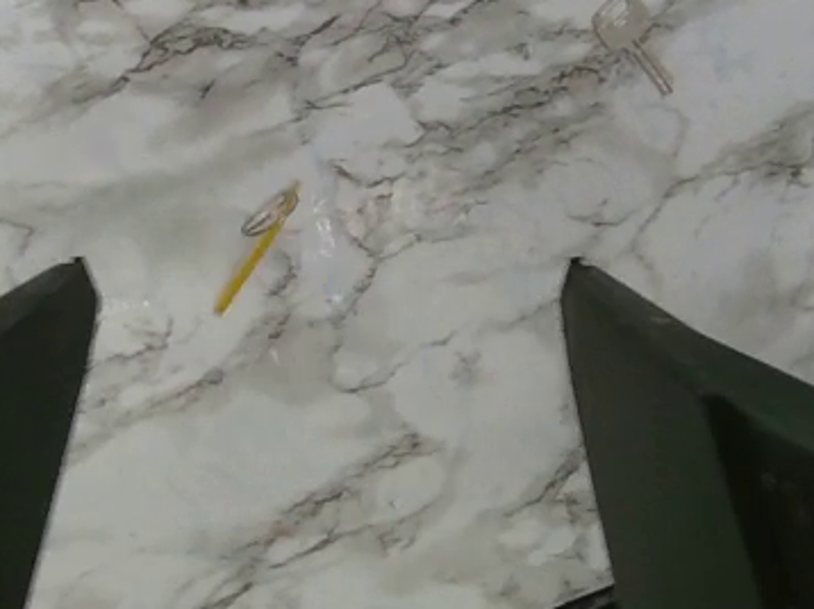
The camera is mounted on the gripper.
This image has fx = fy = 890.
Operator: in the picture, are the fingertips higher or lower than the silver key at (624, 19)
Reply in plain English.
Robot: In the picture, the fingertips appear lower than the silver key at (624, 19).
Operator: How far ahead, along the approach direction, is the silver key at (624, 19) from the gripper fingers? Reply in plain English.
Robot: To be level with the silver key at (624, 19), the gripper must still advance 22 centimetres.
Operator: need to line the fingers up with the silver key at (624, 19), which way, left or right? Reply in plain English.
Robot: Horizontally, the silver key at (624, 19) is offset from the gripper to the right.
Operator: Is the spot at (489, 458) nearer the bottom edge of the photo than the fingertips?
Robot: Yes.
